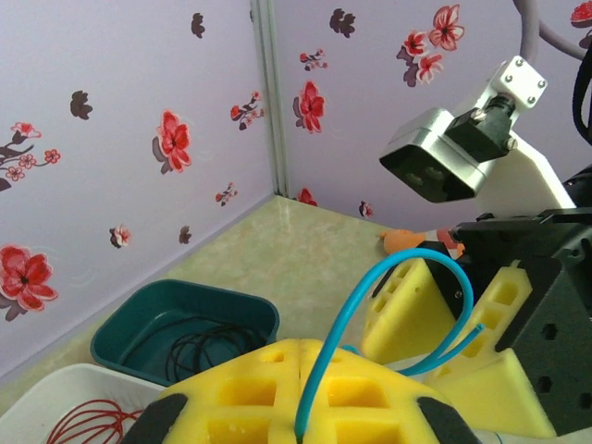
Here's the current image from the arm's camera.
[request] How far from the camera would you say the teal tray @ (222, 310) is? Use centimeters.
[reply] 57.2 cm.
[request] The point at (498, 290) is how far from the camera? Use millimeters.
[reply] 141 mm.
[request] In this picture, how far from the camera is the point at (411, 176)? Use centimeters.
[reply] 18.5 cm.
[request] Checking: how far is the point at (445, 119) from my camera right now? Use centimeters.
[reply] 16.1 cm.
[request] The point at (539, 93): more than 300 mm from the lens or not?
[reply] No.
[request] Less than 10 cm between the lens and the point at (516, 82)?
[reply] No.
